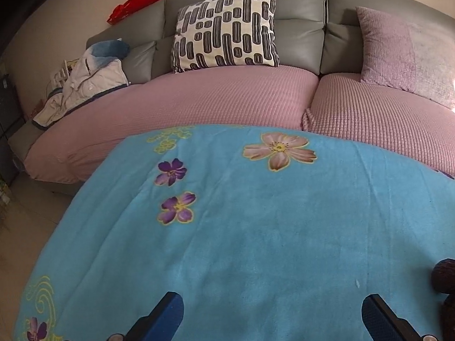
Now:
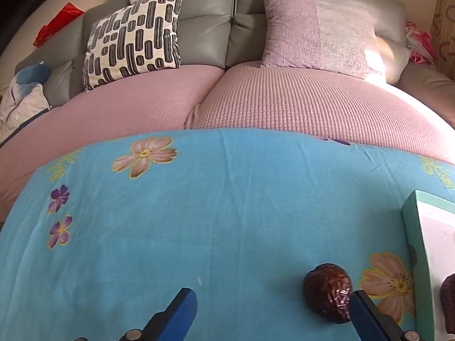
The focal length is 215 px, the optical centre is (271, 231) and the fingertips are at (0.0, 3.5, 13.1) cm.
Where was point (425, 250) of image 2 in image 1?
out of view
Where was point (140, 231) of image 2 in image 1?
[293, 227]
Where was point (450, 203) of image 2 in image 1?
out of view
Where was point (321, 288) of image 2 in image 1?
[452, 304]
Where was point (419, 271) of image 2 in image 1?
out of view
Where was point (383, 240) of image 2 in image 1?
out of view
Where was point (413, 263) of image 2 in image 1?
out of view
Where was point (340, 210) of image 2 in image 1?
[454, 238]
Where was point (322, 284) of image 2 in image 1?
[454, 301]
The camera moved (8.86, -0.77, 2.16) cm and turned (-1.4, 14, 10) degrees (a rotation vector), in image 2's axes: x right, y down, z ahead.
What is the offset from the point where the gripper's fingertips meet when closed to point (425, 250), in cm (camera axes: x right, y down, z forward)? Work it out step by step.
In image 1: out of view, so can't triangulate
Estimated depth ≈ 14.6 cm
Right of the camera ≈ 12.8 cm
Down from the camera ≈ 1.6 cm
Offset = (right, down, depth) - fingertips = (12.8, 1.6, 14.6) - (0.0, 3.5, 13.1) = (12.8, -1.9, 1.5) cm
Would closing now pinch that exact spot? no
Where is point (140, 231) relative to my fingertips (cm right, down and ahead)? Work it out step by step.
In image 1: (293, 227)
Lens distortion: too large to triangulate
Estimated depth ≈ 16.6 cm
Right of the camera ≈ -11.6 cm
Down from the camera ≈ 0.1 cm
Offset = (right, down, depth) - fingertips = (-11.6, 0.1, 16.6) - (0.0, 3.5, 13.1) = (-11.6, -3.4, 3.5) cm
Would closing now pinch that exact spot? no
